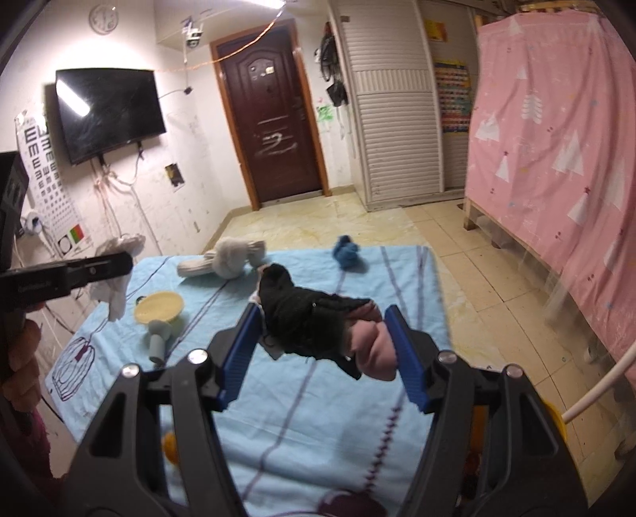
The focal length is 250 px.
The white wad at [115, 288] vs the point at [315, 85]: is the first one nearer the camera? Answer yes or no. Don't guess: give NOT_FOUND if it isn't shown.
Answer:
yes
